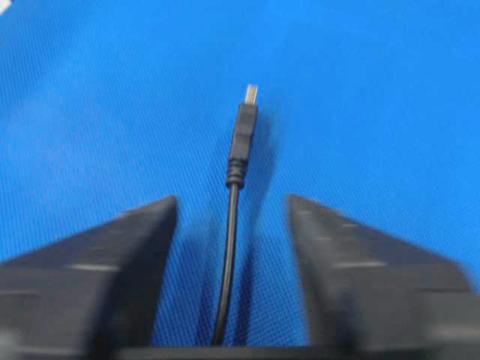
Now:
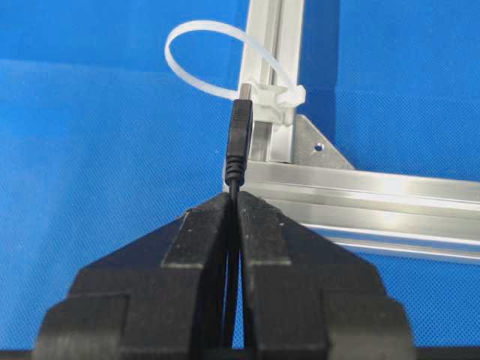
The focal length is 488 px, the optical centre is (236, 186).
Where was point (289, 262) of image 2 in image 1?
on the gripper
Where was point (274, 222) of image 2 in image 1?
on the gripper
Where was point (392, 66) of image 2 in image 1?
out of view
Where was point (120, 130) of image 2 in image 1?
out of view
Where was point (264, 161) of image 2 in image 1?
out of view
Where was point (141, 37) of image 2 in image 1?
out of view
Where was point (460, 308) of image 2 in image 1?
out of view
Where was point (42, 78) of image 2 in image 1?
out of view
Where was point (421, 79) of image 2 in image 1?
out of view
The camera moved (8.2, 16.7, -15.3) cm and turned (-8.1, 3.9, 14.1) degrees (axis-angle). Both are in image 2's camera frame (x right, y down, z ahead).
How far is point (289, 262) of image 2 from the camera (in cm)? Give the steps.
Same point in image 1: it moves with the camera, so can't triangulate
Depth ≈ 8.5 cm
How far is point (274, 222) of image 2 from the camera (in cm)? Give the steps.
Same point in image 1: it moves with the camera, so can't triangulate
Depth ≈ 11.2 cm
